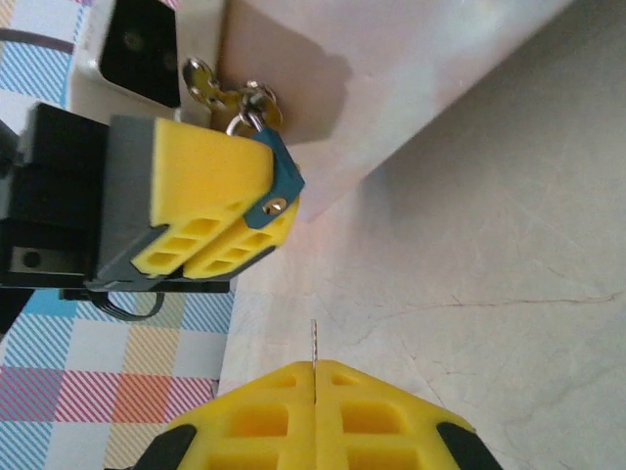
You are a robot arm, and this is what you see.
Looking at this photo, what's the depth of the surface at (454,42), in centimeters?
~9.7 centimeters
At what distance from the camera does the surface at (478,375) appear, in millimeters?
~149 millimeters
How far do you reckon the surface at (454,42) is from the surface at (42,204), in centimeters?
~14.5 centimeters
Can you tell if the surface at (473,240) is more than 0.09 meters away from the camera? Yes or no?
Yes
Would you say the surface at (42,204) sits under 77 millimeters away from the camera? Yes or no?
No
